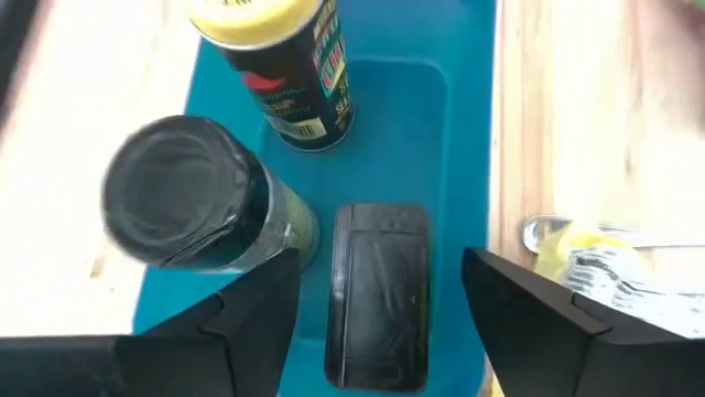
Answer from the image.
Please verify whether the lens is less than 4 centimetres from the surface at (269, 300). True or false?
False.
Range to the surface at (323, 263)? In centimeters, please. Roughly is fine. Don't use digits.
Twenty centimetres.
Depth-wise, which is further back, the surface at (96, 325) or the surface at (360, 302)?
The surface at (96, 325).
Check which of the surface at (208, 185) and the surface at (239, 102) is farther from the camera.
The surface at (239, 102).
Estimate the camera's range to the surface at (420, 346). In centimeters, please. Roughly is fine. Don't use digits.
Eleven centimetres.
